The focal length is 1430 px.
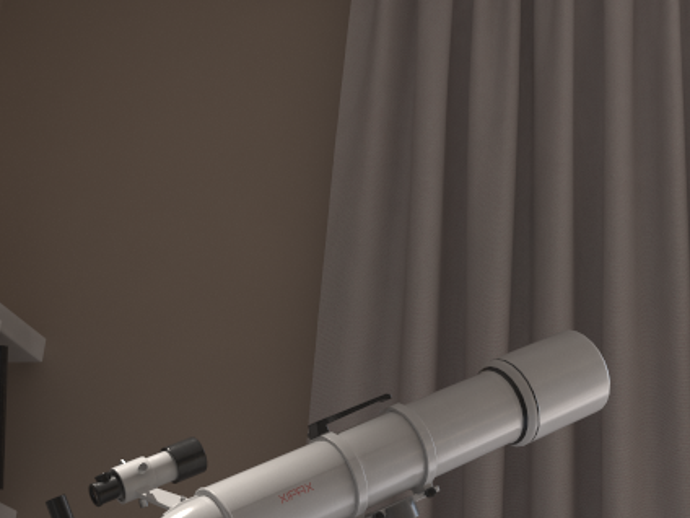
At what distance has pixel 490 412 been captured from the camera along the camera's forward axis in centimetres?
180

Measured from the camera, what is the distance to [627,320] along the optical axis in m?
2.35

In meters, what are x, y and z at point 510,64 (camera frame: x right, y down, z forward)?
(0.31, -0.36, 2.62)

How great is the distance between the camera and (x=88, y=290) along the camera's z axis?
9.14 feet

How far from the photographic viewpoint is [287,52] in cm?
289

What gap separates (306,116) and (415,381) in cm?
68

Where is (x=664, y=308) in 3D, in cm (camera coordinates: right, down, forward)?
(54, 8, 237)

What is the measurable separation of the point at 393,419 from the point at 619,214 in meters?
0.83

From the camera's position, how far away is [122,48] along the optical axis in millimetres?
2983

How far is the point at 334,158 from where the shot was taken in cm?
268

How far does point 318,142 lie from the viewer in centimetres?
280

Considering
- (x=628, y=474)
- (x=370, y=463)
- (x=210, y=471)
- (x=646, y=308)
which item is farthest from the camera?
(x=210, y=471)

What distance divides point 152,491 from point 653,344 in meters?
1.02

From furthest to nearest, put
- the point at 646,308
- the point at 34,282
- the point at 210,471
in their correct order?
the point at 34,282
the point at 210,471
the point at 646,308

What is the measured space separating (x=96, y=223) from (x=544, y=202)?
90cm

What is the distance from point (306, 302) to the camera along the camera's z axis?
2672mm

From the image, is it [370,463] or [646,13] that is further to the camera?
[646,13]

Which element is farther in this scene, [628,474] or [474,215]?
[474,215]

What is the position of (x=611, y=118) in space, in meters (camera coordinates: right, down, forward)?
(0.47, -0.25, 2.51)

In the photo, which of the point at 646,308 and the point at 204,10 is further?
the point at 204,10

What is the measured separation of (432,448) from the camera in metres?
1.74

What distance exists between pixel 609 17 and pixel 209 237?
34.0 inches

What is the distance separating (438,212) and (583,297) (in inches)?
11.7
